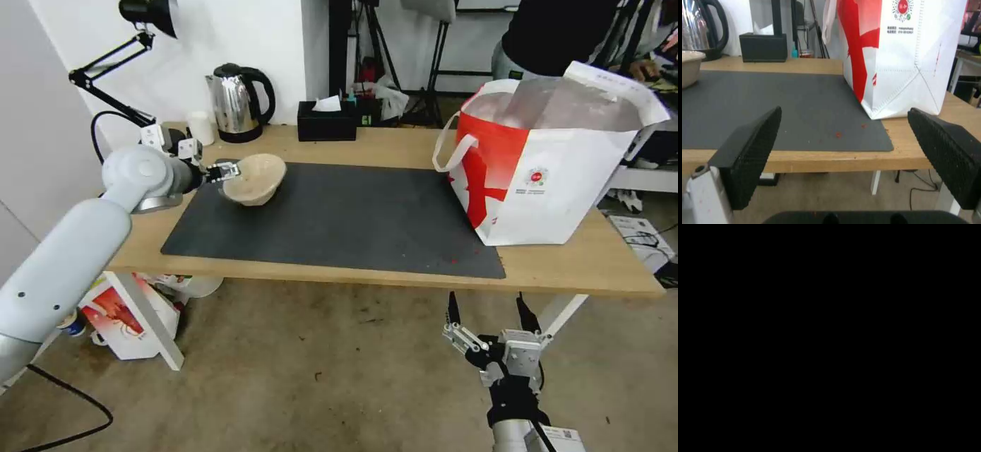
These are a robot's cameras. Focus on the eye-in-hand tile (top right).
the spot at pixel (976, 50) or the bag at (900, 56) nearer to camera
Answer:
The bag at (900, 56).
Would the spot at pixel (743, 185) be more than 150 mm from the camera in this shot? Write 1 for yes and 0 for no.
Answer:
0
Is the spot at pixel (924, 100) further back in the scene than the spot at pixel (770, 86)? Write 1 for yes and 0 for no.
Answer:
0
